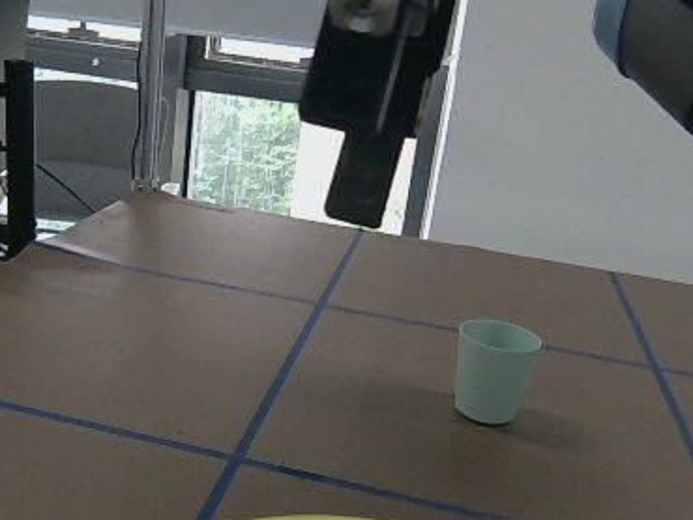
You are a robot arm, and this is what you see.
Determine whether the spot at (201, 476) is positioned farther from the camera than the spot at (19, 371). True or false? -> False.
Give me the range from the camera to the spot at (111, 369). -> 825 mm.
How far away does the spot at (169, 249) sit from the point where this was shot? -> 1197 mm.
